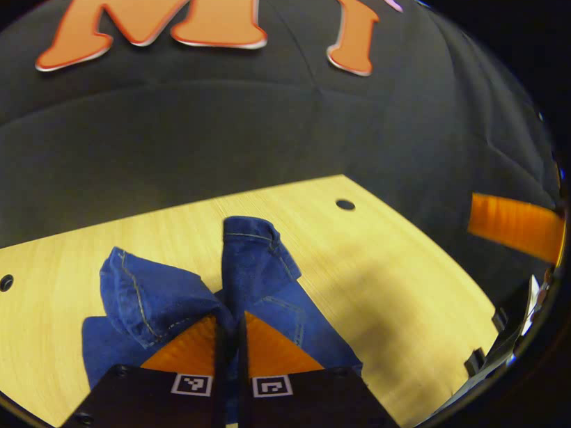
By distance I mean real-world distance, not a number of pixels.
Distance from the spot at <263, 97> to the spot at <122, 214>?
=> 39.9 cm.
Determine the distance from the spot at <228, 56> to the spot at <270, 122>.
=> 18.2 cm.
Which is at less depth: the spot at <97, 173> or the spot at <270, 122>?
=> The spot at <97, 173>.
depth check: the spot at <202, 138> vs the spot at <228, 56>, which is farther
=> The spot at <202, 138>.
